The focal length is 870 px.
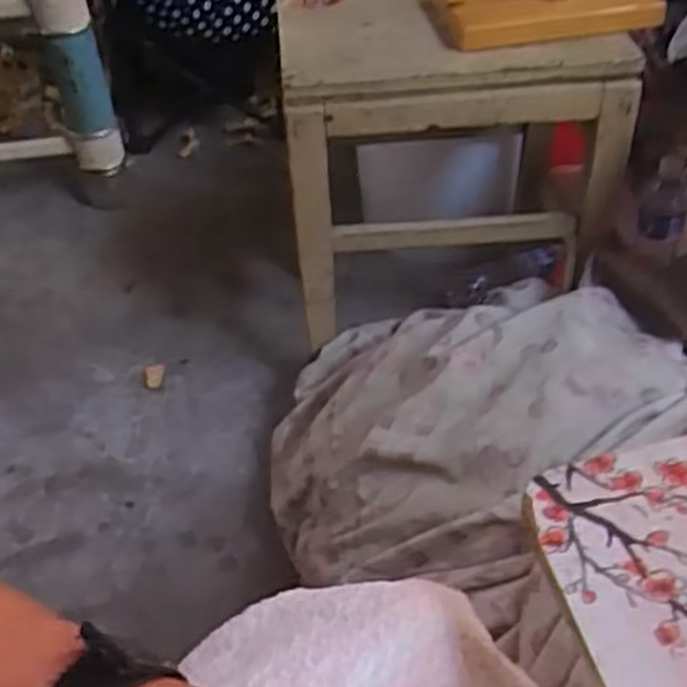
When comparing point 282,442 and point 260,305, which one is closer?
point 282,442

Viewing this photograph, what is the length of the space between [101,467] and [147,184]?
67.8cm

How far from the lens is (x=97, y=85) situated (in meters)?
1.38

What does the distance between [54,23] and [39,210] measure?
0.36 metres

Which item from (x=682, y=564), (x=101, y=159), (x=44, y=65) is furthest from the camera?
(x=44, y=65)

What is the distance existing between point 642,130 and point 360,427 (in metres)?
0.71

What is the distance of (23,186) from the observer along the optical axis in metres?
1.63

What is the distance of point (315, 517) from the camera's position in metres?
0.92

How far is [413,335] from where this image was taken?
97.2 centimetres

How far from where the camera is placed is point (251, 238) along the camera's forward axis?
4.782 ft

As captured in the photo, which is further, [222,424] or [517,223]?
[222,424]

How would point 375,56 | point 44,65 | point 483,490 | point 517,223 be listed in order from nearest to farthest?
point 483,490 < point 375,56 < point 517,223 < point 44,65

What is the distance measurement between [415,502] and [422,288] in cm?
55.6

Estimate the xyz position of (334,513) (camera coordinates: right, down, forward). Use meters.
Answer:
(-0.009, 0.173, 0.896)

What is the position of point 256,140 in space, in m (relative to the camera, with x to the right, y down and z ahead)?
(-0.169, -0.396, 1.689)

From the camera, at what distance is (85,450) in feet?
3.72

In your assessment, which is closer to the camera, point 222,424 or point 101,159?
point 222,424

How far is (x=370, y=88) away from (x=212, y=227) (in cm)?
68.8

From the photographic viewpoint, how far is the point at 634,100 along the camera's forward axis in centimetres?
88.1

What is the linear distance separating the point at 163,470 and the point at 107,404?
5.64 inches

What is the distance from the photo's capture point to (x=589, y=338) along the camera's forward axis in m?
0.85

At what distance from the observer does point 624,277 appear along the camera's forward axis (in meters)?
0.98

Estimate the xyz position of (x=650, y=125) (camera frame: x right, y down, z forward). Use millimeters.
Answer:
(461, -327, 1278)
